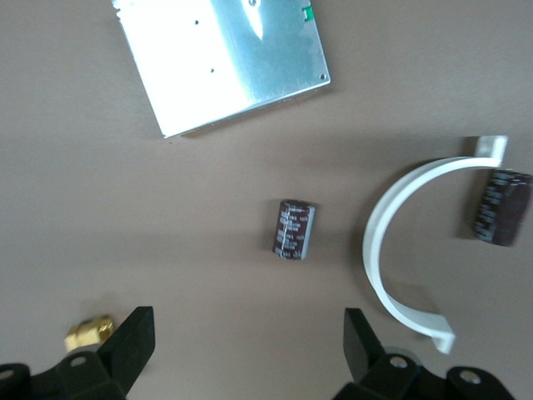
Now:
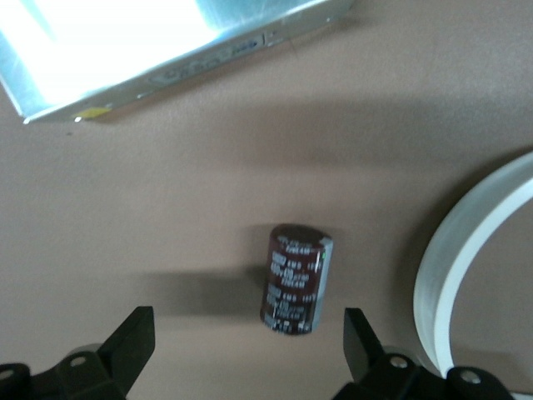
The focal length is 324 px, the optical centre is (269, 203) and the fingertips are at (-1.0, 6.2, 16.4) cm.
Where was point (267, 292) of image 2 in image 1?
[277, 234]
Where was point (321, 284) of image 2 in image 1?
[307, 230]
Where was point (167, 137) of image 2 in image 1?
[225, 147]
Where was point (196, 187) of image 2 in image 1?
[239, 175]
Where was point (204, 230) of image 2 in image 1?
[242, 201]
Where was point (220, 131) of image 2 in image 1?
[254, 145]
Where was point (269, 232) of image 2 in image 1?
[279, 203]
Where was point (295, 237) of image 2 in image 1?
[294, 203]
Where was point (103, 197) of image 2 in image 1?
[185, 179]
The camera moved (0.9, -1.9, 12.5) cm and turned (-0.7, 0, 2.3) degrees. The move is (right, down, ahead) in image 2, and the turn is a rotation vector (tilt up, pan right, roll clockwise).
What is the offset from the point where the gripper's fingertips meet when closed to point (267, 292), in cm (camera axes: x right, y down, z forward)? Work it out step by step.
Match in image 1: (277, 234)
Lens distortion: small
Corrected for the turn = (277, 234) rotated by (0.7, 0, -2.3) degrees = (278, 230)
Shift in y = 230 - 292 = -62 px
Pixels from centre = 230 - 203 = 27 px
Depth = (focal length * move down - pixels from centre * move ahead) / shift = (324 * (-1.9) - 27 * 12.5) / (-62) = (-615.6 - 337.5) / (-62) = -953.1 / (-62) = 15.4 cm
Right of the camera = (x - centre x) * depth / focal length = (267 - 269) * 15.4 / 324 = -0.1 cm
Down from the camera = (y - centre y) * depth / focal length = (292 - 203) * 15.4 / 324 = 4.2 cm
From the fingertips = (right, down, depth) - fingertips = (-0.1, 4.2, 15.4) - (-1.0, 6.2, 16.4) = (0.9, -2.0, -1.0) cm
Between the fingers? no
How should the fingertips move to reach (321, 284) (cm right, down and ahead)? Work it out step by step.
Match in image 1: (307, 230)
Lens distortion: small
Corrected for the turn = (307, 230) rotated by (0.7, 0, -2.3) degrees = (308, 224)
Shift in y = 224 - 284 = -60 px
Pixels from centre = 224 - 203 = 21 px
Depth = (focal length * move down - pixels from centre * move ahead) / shift = (324 * (-1.9) - 21 * 12.5) / (-60) = (-615.6 - 262.5) / (-60) = -878.1 / (-60) = 14.6 cm
Right of the camera = (x - centre x) * depth / focal length = (321 - 269) * 14.6 / 324 = 2.3 cm
Down from the camera = (y - centre y) * depth / focal length = (284 - 203) * 14.6 / 324 = 3.6 cm
From the fingertips = (right, down, depth) - fingertips = (2.3, 3.6, 14.6) - (-1.0, 6.2, 16.4) = (3.3, -2.6, -1.8) cm
Between the fingers? no
